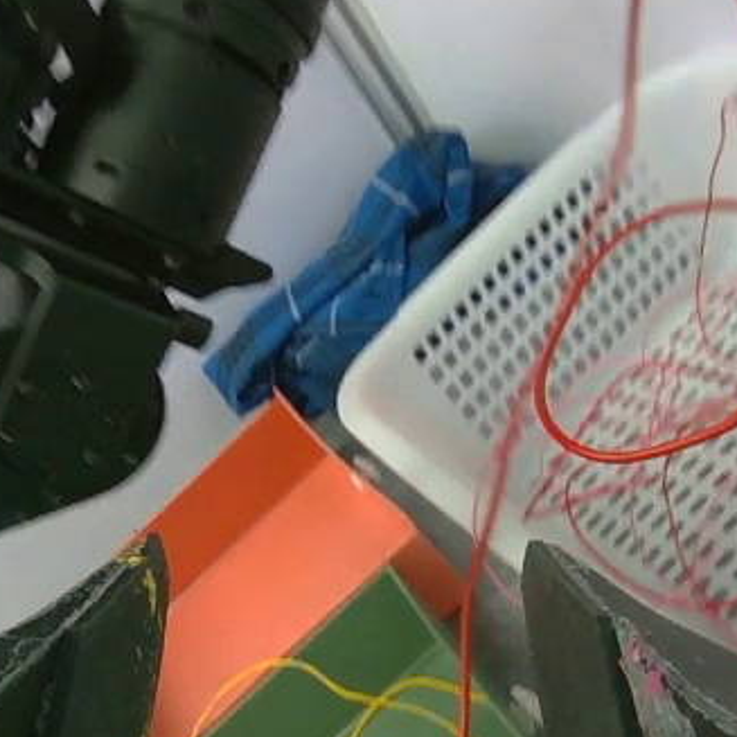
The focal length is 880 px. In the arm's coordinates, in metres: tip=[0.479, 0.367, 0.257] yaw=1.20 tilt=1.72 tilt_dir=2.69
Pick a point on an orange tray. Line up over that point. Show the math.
Orange tray: pixel (280, 530)
Where the gripper would land: below the picture
Offset right in the picture: about -0.191 m
Offset up in the picture: about 0.293 m
Picture right, in the arm's axes = (cos(yaw), sin(yaw)) = (cos(1.20), sin(1.20)) = (0.362, 0.932)
Picture up, in the arm's axes = (-sin(yaw), cos(yaw)) = (-0.932, 0.362)
Move = offset right * picture right + offset up * picture up = -0.191 * (0.362, 0.932) + 0.293 * (-0.932, 0.362) = (-0.342, -0.072) m
Target = tip + move = (0.479, 0.367) + (-0.342, -0.072) = (0.137, 0.295) m
Distance to move = sqrt((-0.342)^2 + (-0.072)^2) = 0.349 m
Lined up before the move (within 0.02 m)? 0.349 >= 0.02, so no
